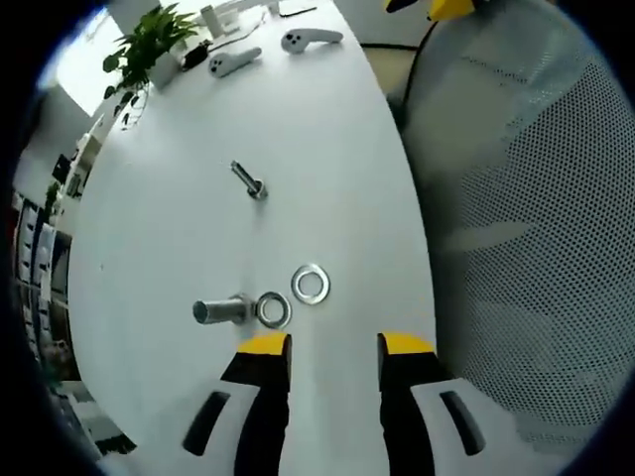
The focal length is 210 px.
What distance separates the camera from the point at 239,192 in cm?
22.6

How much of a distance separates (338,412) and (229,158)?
0.325m

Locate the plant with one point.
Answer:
[149, 45]

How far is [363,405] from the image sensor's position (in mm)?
155

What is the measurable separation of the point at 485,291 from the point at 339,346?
5.83 inches

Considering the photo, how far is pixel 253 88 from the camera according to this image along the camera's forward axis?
0.939 feet

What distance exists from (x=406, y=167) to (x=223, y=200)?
21.4 centimetres

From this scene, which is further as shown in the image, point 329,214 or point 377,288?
point 329,214

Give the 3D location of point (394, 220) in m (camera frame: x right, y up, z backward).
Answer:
(0.061, 0.020, -0.196)

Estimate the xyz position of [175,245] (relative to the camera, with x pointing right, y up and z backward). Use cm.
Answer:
(-20.5, -0.5, -22.2)

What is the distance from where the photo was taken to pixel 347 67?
0.273m

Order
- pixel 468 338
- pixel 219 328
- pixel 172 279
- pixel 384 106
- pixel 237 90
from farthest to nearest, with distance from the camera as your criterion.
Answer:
pixel 237 90 → pixel 384 106 → pixel 172 279 → pixel 219 328 → pixel 468 338

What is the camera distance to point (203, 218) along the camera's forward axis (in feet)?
0.736

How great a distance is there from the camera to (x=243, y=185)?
0.227 metres

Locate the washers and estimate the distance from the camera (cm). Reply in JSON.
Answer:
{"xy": [310, 284], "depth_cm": 19.0}

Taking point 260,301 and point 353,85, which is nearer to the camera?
point 260,301

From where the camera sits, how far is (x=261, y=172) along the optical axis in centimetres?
22.9

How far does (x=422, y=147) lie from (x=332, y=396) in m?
0.289

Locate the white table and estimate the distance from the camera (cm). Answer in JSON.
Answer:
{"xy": [327, 149], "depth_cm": 22.6}

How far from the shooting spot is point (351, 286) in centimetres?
18.6
